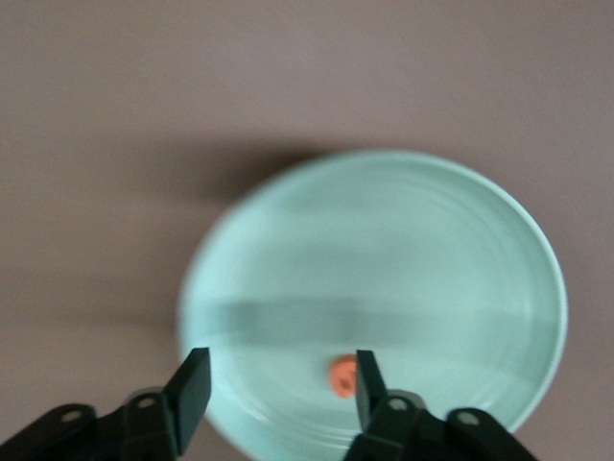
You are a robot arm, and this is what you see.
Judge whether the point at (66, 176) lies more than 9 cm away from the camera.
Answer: Yes.
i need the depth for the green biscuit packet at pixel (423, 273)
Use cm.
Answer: This photo doesn't show any green biscuit packet.
